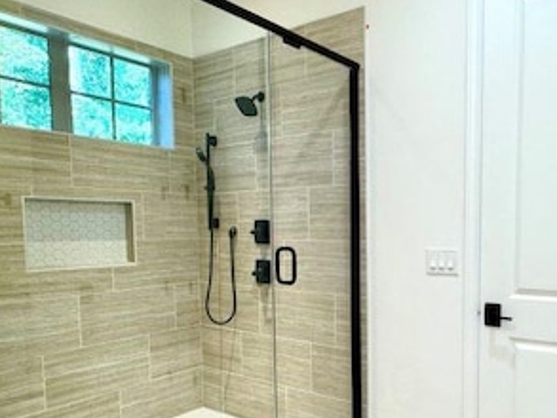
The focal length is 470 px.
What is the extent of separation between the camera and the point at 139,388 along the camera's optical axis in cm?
285

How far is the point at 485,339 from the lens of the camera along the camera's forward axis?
1.86 m

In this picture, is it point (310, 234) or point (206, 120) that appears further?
point (206, 120)

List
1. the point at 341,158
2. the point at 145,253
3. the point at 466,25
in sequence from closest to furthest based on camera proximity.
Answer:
the point at 466,25, the point at 341,158, the point at 145,253

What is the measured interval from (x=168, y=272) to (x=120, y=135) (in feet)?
2.67

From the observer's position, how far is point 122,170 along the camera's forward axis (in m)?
2.89

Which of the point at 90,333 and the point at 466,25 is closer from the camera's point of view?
the point at 466,25

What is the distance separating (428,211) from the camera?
2111 millimetres

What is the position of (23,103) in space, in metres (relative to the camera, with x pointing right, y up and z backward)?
(-1.12, 0.46, -2.55)

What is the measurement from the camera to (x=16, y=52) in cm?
255

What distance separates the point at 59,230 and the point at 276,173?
44.6 inches

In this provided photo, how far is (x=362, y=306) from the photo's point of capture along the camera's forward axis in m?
2.38

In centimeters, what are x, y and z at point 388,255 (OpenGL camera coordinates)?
(57, -24, -227)

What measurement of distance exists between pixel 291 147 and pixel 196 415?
178 cm

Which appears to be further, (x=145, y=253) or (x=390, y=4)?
(x=145, y=253)

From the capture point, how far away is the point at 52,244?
264 centimetres

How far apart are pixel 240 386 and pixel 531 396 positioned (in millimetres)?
1772

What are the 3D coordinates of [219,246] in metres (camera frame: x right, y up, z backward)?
(-0.33, -0.25, -3.04)

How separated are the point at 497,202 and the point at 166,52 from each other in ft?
6.76

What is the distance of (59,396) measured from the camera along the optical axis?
258 cm

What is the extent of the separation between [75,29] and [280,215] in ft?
4.46

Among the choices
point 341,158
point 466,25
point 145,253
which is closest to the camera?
point 466,25

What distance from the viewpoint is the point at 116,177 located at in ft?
9.40
